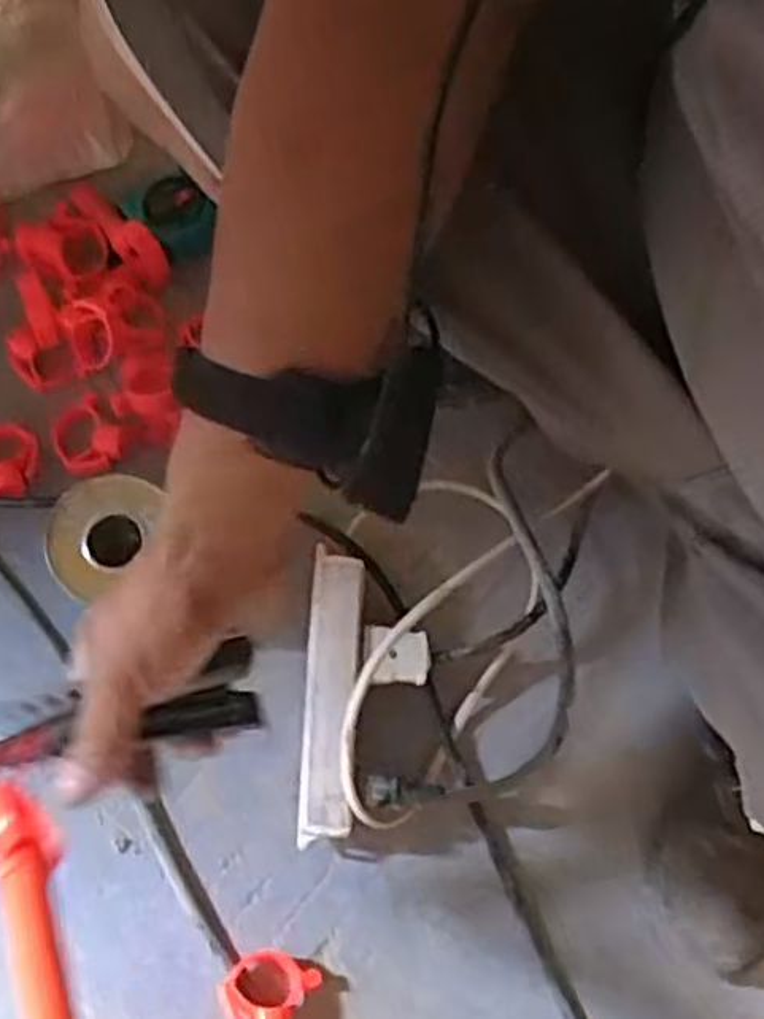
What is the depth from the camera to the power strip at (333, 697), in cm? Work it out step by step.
Edge pixels: (339, 555), (323, 839)
Real size across the line of sight ≈ 17.5 cm
Size in pixels = √((339 − 323)² + (839 − 555)²) = 284 px
Focal length ≈ 960 px
Depth = focal length × real size / size in pixels = 960 × 17.5 / 284 = 59.2 cm
